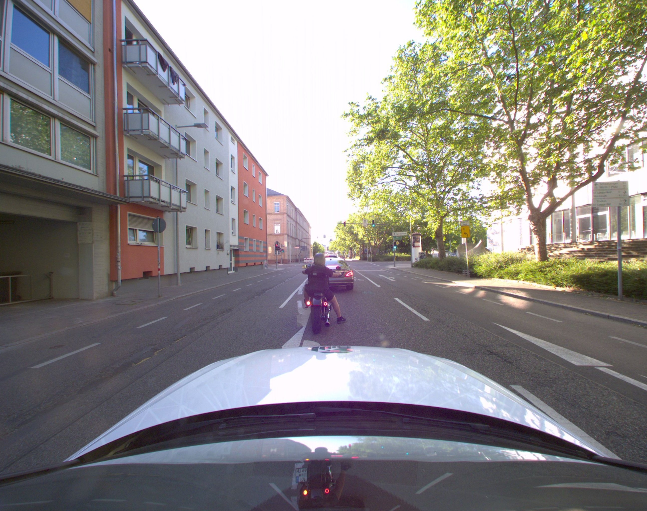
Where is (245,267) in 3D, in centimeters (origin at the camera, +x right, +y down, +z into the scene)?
(-827, 136, 2425)

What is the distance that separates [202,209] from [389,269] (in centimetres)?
1871

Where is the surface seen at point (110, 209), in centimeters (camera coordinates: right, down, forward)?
(-853, -171, 948)

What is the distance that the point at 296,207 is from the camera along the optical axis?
5951 cm

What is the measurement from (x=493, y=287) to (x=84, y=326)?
1402 cm

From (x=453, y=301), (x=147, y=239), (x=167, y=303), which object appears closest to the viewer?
(x=453, y=301)

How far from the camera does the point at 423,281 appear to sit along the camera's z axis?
14.1 m

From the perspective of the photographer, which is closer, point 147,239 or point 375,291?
point 375,291

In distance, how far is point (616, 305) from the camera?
21.6 ft

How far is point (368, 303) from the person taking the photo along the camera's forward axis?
24.9ft

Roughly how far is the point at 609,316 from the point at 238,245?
2081cm

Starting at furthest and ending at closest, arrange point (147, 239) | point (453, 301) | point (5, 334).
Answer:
point (147, 239) → point (453, 301) → point (5, 334)

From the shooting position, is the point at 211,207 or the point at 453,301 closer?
the point at 453,301

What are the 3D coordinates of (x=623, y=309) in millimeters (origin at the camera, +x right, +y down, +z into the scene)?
(7555, 1402, 6182)

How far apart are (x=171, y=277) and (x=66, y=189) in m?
6.76

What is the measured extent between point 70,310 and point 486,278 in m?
17.8

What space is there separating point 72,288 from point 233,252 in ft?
42.7

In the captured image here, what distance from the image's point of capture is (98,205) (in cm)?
908

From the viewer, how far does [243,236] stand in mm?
23543

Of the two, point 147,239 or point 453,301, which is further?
point 147,239

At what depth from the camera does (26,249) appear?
9.07 m

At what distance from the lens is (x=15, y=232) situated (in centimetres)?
908

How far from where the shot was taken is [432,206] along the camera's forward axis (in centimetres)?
1990
